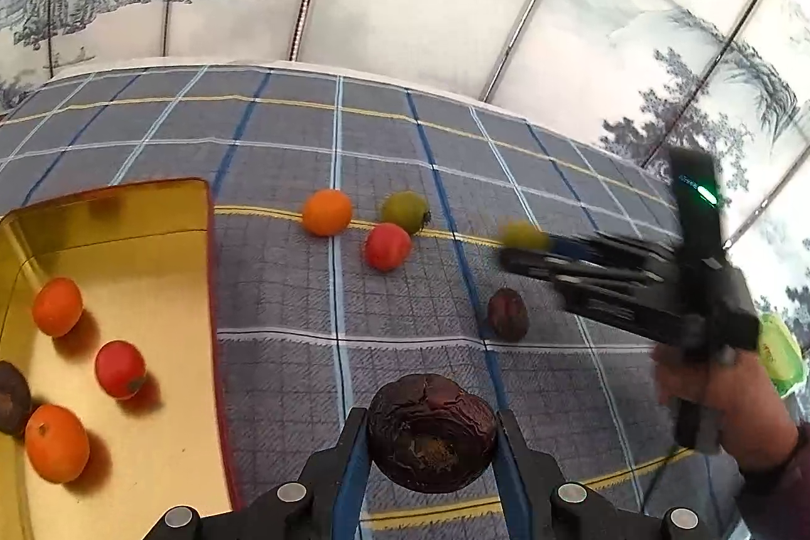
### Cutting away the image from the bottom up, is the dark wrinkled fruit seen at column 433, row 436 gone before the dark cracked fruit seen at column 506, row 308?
Yes.

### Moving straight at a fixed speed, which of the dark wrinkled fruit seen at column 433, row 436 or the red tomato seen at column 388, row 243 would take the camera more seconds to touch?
The red tomato.

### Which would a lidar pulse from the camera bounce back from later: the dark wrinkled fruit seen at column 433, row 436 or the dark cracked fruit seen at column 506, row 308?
The dark cracked fruit.

